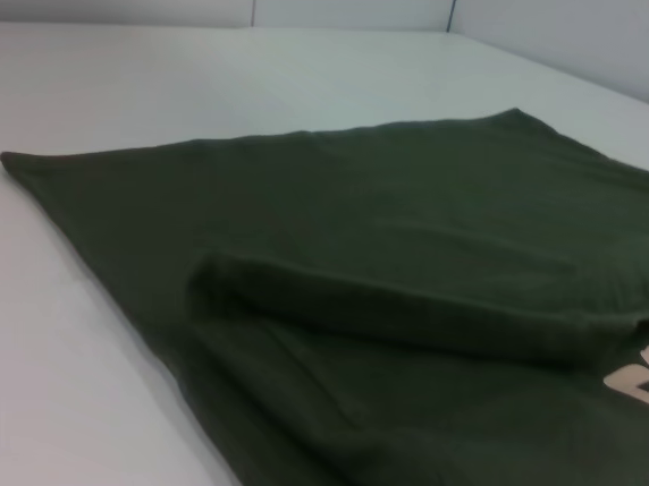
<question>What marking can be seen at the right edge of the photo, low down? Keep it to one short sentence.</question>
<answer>There's a pale, light-coloured patch against the dark green.</answer>
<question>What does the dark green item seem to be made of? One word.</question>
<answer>Fabric</answer>
<question>How much farther off is the shirt seen at [406, 226] than the spot at pixel [378, 372] (cm)?</question>
<answer>14.8 centimeters.</answer>
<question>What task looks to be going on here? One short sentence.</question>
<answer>It looks like a garment is being folded or flattened out on the table.</answer>
